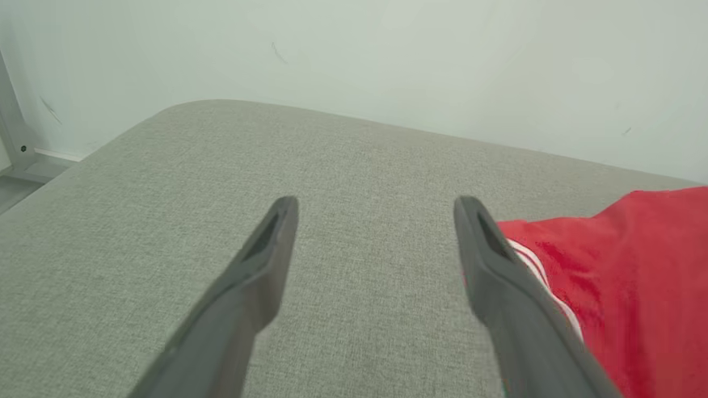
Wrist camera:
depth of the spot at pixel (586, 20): 0.504 m
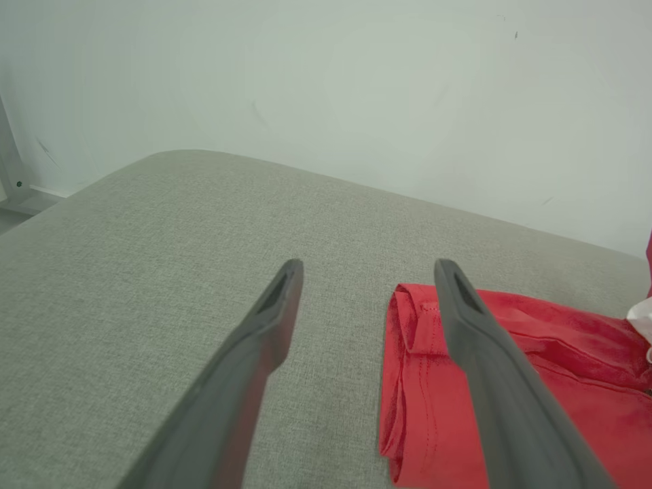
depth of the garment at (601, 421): 0.198 m
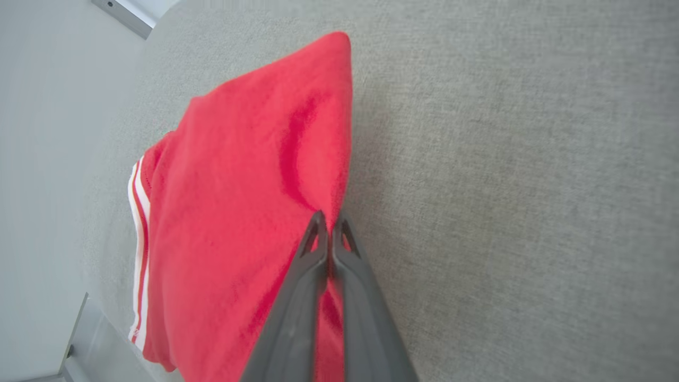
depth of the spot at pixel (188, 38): 0.311 m
